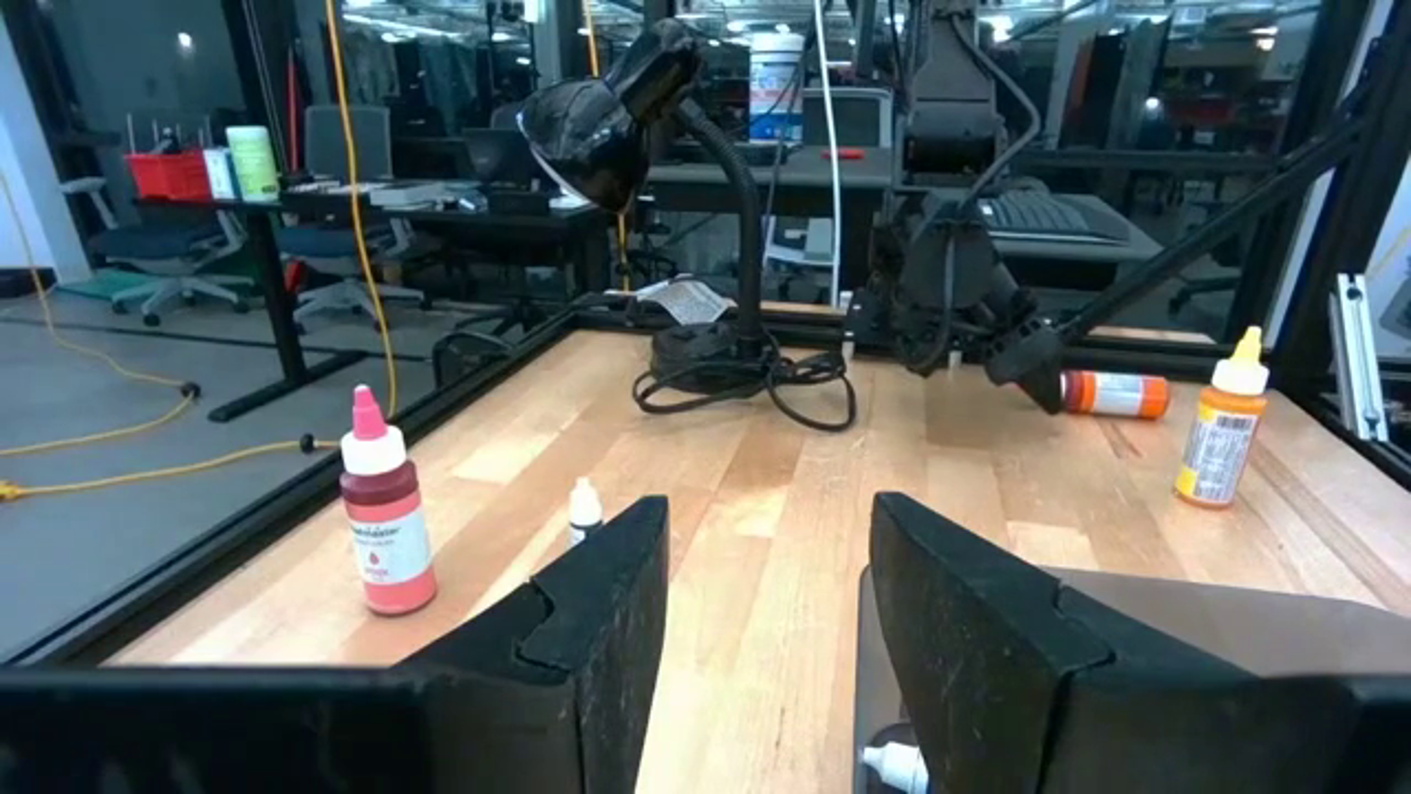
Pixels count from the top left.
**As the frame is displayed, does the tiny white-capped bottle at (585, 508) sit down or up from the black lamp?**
Down

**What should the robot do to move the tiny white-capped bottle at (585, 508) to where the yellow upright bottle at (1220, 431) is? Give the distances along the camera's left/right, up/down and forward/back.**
39.7 centimetres to the right; 4.2 centimetres up; 4.9 centimetres forward

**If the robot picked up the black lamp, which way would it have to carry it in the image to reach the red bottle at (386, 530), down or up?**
Down

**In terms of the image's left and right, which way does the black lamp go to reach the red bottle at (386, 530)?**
Left

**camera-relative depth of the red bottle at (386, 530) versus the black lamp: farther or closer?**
Closer

